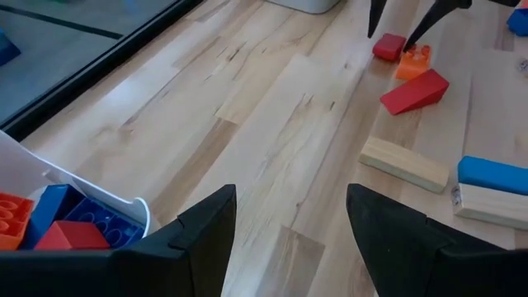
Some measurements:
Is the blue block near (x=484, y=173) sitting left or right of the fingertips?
right
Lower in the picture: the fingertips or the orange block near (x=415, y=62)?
the fingertips
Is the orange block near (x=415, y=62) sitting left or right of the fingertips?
right
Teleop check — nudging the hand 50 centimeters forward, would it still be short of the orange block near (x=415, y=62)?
no
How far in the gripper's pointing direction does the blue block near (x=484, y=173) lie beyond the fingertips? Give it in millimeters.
112
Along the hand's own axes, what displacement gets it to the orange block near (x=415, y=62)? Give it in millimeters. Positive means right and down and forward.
[167, -47, 238]
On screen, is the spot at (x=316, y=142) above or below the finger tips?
above
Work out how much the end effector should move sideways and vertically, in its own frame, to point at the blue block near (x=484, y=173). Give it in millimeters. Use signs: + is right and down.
[178, 41]
